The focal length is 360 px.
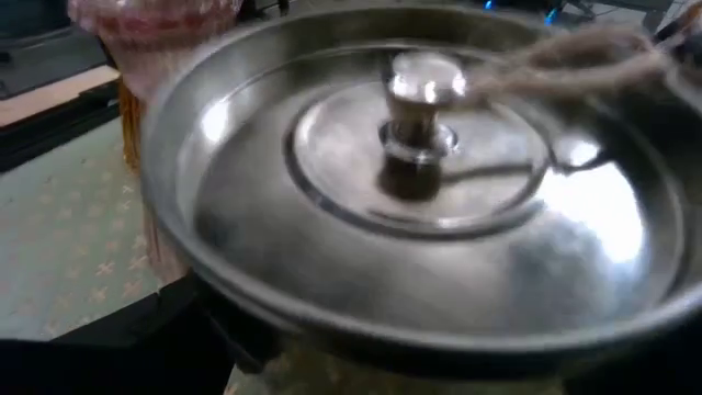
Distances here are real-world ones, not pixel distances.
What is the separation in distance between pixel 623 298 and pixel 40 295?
1.256ft

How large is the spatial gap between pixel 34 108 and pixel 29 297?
0.334 metres

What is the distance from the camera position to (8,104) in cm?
48.4

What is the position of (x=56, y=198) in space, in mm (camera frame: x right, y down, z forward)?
(-311, -1, 362)

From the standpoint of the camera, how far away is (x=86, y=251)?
31.6 cm

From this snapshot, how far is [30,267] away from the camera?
305mm

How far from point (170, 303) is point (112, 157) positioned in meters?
0.428

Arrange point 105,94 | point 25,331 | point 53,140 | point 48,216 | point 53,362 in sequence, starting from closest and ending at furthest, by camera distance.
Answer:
point 53,362 → point 25,331 → point 48,216 → point 53,140 → point 105,94

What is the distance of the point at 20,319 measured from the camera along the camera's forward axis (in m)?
0.271

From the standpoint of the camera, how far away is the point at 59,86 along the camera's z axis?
0.524m

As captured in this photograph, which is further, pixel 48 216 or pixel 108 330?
pixel 48 216

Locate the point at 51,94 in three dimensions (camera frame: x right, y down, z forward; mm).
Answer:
(-444, -150, 506)

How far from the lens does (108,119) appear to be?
451 mm

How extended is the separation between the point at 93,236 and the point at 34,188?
0.115 meters

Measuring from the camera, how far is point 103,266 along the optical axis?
0.306 meters

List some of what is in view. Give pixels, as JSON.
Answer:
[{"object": "blurred silvery holder", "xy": [422, 86]}]

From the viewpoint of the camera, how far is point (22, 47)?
101.73 inches

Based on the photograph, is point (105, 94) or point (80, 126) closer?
point (80, 126)
